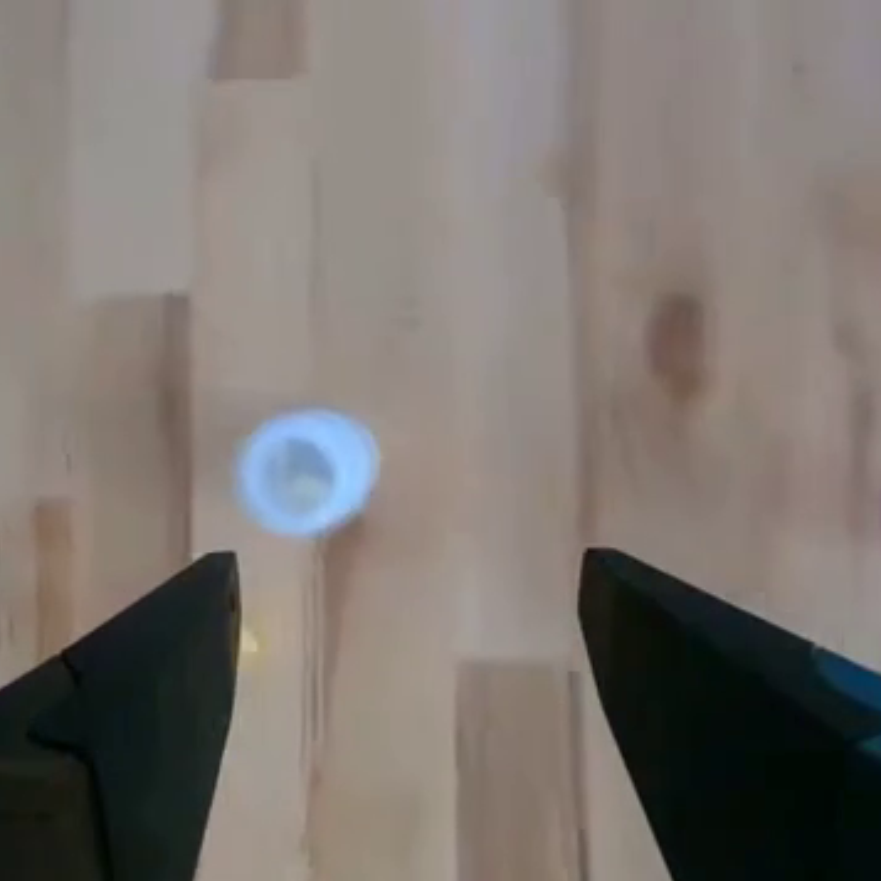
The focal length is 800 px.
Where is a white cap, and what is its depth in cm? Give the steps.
Position in the image: (304, 470)
Edges: (238, 473), (376, 473)
Size in pixels = 376 - 238 = 138 px
Actual size ≈ 4.6 cm
Distance = focal length * actual size / size in pixels = 800 * 4.6 / 138 = 26.7 cm
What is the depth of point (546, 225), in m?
0.250
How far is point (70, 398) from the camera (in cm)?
27.4
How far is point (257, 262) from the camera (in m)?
0.264
